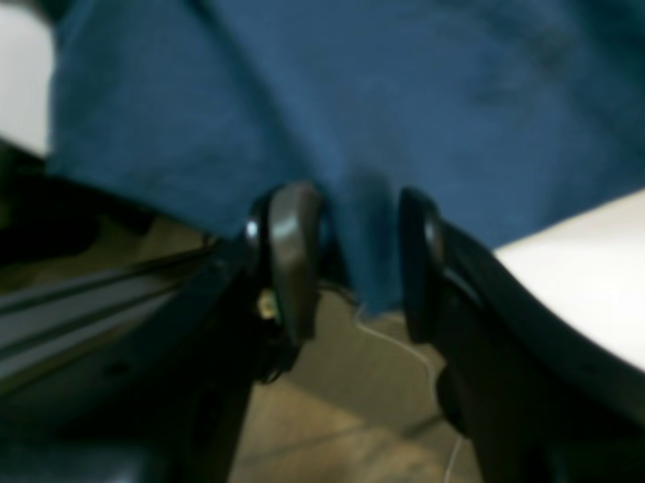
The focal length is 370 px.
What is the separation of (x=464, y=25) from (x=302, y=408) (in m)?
0.91

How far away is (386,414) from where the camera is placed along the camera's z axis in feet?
2.83

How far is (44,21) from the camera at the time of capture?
167mm

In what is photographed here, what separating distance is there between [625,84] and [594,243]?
0.06 m

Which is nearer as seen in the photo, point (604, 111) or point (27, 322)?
point (604, 111)

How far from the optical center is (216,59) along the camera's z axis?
136mm

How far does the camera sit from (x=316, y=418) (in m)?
0.89

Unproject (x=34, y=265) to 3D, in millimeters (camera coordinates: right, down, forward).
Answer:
(-797, 67, 1097)

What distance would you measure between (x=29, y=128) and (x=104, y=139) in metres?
0.06

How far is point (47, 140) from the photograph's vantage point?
172 millimetres

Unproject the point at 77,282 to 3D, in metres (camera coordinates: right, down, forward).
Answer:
(-0.176, 0.029, 0.283)

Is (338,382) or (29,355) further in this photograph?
(338,382)

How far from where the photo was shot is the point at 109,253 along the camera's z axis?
105.0 centimetres

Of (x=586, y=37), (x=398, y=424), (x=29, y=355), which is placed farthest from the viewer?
(x=398, y=424)

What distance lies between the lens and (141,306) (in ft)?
0.89

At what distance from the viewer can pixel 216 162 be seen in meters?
0.14

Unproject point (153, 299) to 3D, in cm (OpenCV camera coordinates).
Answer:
(-12.4, 4.3, 28.6)

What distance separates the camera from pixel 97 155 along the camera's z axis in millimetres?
145

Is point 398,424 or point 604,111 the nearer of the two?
point 604,111

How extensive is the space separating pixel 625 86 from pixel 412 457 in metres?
0.95

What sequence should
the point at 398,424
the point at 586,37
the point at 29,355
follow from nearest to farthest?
the point at 586,37, the point at 29,355, the point at 398,424

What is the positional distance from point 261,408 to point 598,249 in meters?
0.92

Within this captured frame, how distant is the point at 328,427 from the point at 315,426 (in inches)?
1.23
